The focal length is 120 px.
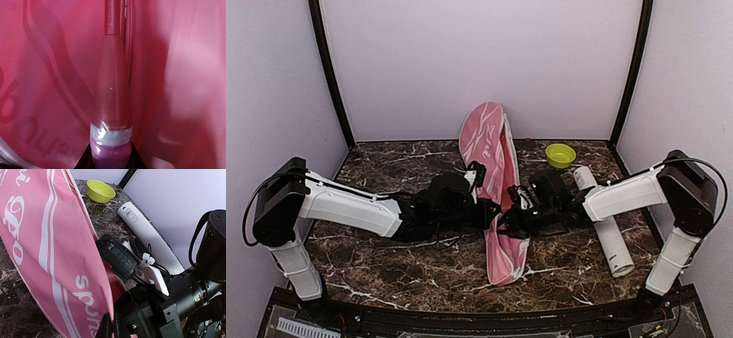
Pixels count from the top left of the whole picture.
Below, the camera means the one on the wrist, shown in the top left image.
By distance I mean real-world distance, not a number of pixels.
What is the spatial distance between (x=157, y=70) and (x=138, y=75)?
17 millimetres

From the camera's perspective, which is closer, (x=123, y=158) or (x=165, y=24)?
(x=123, y=158)

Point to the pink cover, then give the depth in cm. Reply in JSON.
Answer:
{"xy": [183, 88], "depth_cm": 8.2}

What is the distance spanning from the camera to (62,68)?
0.345 ft

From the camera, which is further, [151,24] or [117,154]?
[151,24]

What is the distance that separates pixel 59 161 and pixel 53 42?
4.74 inches

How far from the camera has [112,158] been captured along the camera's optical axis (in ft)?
0.20

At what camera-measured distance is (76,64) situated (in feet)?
0.34

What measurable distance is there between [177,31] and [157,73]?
40mm

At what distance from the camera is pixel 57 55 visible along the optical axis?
0.343 ft

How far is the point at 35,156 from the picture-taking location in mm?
97

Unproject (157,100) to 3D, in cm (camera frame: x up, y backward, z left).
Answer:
(-1.3, -9.6, -4.0)

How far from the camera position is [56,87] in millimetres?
105

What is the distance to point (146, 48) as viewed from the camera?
0.10 meters

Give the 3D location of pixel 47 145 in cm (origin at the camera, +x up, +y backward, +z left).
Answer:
(-6.1, -10.2, 6.3)

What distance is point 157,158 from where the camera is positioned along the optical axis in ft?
0.30

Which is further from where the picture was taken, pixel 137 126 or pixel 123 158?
pixel 137 126

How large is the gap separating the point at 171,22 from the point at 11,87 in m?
0.16
